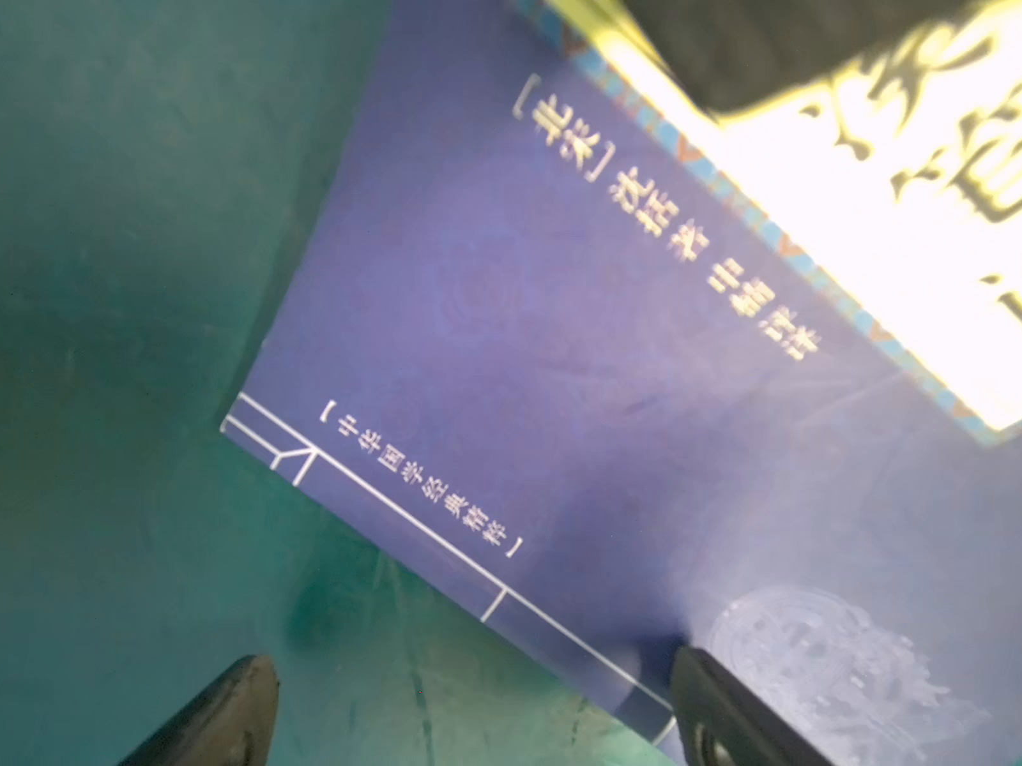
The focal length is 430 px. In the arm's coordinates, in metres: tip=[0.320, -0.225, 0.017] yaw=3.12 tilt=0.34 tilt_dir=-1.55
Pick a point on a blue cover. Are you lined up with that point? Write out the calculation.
Blue cover: pixel (651, 469)
Spot straight below the gripper: (478, 624)
Gap right in the image ≈ 0.037 m
Gap up in the image ≈ 0.035 m
Image right, in the arm's axes = (cos(yaw), sin(yaw)) = (cos(3.12), sin(3.12)) = (-1.000, 0.022)
Image up, in the arm's axes = (-sin(yaw), cos(yaw)) = (-0.022, -1.000)
Move = gap right · image right + gap up · image up = 0.037 · (-1.000, 0.022) + 0.035 · (-0.022, -1.000) = (-0.038, -0.034) m
Goal = tip + move = (0.320, -0.225) + (-0.038, -0.034) = (0.282, -0.259) m
Length of the move = √((-0.038)² + (-0.034)²) = 0.051 m
Lined up (within 0.02 m)? 0.051 ≥ 0.02, so no
